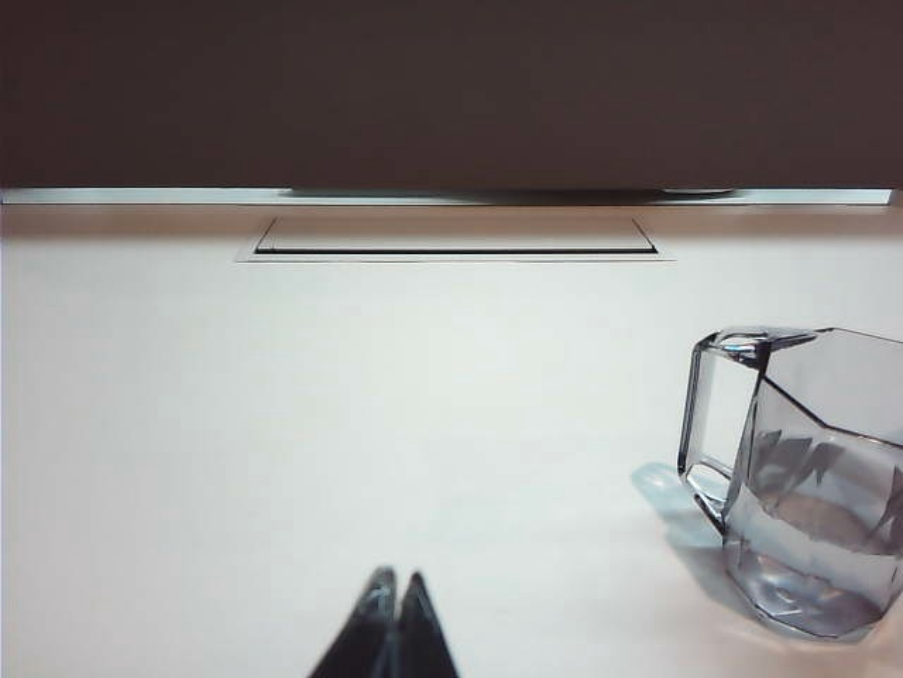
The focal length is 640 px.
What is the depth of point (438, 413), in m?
0.39
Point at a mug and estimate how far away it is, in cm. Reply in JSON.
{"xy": [811, 482], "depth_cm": 22.3}
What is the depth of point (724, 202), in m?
0.72
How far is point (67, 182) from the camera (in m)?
0.67
